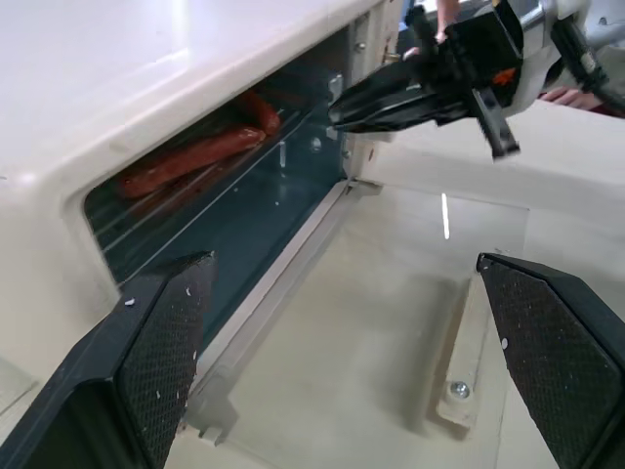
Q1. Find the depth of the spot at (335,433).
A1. 22.3 cm

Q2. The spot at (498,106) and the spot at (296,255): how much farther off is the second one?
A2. 10.4 cm

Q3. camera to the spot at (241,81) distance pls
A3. 15.2 cm

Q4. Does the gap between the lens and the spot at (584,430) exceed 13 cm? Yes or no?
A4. no

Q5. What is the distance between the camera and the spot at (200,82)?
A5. 14.2 cm

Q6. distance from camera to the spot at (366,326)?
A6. 27.6 cm

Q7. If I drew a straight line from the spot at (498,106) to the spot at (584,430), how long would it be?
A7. 18.5 cm

